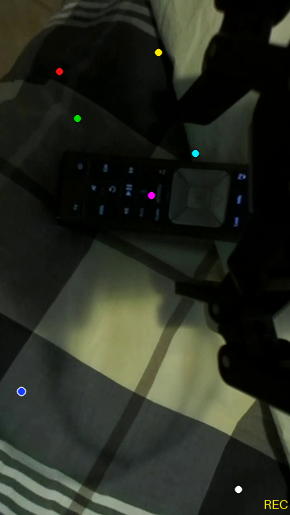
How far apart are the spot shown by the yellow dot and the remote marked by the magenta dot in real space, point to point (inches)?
4.2 inches.
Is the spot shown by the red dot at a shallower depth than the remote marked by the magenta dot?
No.
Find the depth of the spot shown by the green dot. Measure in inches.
7.9 inches.
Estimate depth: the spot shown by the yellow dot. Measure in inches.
8.0 inches.
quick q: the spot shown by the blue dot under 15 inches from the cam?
Yes.
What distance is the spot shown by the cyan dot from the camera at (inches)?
7.6 inches.
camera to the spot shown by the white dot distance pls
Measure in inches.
7.9 inches.
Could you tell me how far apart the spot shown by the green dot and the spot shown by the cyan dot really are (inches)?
3.3 inches.
